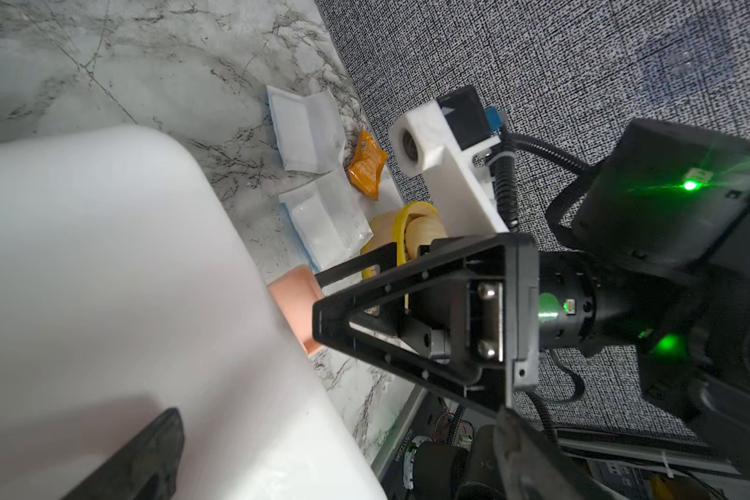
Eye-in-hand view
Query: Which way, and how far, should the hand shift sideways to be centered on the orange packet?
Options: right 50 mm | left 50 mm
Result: right 50 mm
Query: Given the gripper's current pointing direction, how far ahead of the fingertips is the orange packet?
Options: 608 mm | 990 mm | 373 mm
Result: 373 mm
